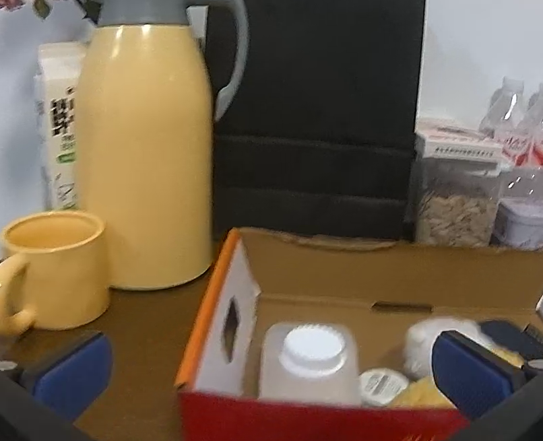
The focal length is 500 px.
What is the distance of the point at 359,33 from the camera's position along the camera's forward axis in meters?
0.537

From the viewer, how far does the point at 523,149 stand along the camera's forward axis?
2.076 ft

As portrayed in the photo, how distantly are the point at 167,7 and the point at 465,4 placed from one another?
0.429m

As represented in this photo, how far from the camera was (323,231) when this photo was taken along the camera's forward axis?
610 mm

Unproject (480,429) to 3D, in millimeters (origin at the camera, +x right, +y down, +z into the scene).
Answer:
(34, 34, 72)

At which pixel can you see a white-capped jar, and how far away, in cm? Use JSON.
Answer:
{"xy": [310, 361], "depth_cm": 29.3}

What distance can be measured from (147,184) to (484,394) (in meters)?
0.382

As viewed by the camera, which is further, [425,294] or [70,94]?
[70,94]

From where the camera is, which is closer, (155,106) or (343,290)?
(155,106)

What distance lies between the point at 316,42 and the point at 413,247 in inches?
10.28

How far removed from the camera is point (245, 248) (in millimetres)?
453

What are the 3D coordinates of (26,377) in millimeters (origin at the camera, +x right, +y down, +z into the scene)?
(-54, 35, 99)

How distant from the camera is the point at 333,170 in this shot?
587 millimetres

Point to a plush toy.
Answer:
(425, 341)

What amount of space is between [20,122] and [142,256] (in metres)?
0.396

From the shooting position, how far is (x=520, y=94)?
2.059ft

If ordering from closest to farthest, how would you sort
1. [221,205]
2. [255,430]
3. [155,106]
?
[255,430] < [155,106] < [221,205]

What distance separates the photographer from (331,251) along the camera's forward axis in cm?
45.1

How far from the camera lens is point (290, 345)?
0.997 ft
